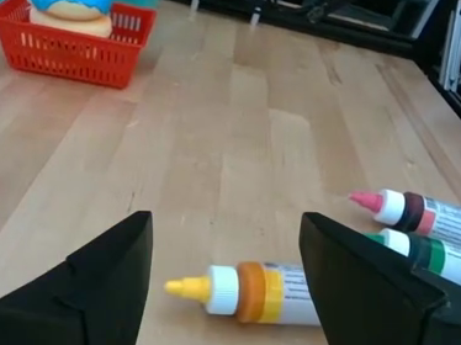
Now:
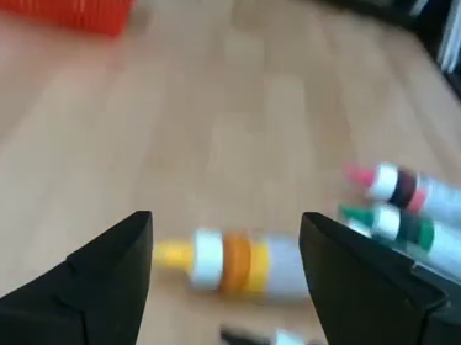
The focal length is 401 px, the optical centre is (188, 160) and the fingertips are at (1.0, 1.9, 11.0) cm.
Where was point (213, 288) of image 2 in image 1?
[230, 317]
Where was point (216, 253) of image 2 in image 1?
[232, 282]
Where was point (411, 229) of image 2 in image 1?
[421, 250]
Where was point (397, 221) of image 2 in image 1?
[407, 243]
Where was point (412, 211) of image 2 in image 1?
[421, 232]
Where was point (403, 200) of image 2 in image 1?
[412, 221]
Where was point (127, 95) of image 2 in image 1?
[139, 137]
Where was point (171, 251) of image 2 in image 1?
[189, 283]
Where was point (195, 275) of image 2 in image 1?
[212, 304]
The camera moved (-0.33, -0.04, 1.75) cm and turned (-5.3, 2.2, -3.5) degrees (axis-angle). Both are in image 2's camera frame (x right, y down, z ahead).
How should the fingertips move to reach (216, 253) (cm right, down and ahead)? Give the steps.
In image 1: (232, 282)
Lens distortion: small
Corrected for the turn = (232, 282) rotated by (5.3, -2.2, 3.5) degrees = (209, 244)
Shift in y = 244 − 253 = -9 px, too small to triangulate
Depth by eye ≈ 21.9 cm
Right of the camera = (x − centre x) × depth / focal length = (216 − 188) × 21.9 / 401 = 1.5 cm
Down from the camera = (y − centre y) × depth / focal length = (253 − 160) × 21.9 / 401 = 5.1 cm
From the fingertips = (right, down, depth) − fingertips = (1.5, 5.1, 21.9) − (1.0, 1.9, 11.0) = (0.5, 3.2, 10.9) cm
Between the fingers? no
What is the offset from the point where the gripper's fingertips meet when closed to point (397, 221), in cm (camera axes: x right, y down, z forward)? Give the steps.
In image 1: (407, 243)
Lens distortion: small
Corrected for the turn = (407, 243) rotated by (5.3, -2.2, 3.5) degrees = (380, 216)
Shift in x = 380 − 397 = -17 px
Pixels from centre = 380 − 188 = 192 px
Depth = (focal length × move right − pixels from centre × move ahead) / shift = (401 × (-0.33) − 192 × 1.75) / (-17) = (-132.33 − 336) / (-17) = -468.33 / (-17) = 27.5 cm
Right of the camera ≈ 14.5 cm
Down from the camera ≈ 4.2 cm
From the fingertips = (right, down, depth) − fingertips = (14.5, 4.2, 27.5) − (1.0, 1.9, 11.0) = (13.5, 2.3, 16.5) cm
Between the fingers? no
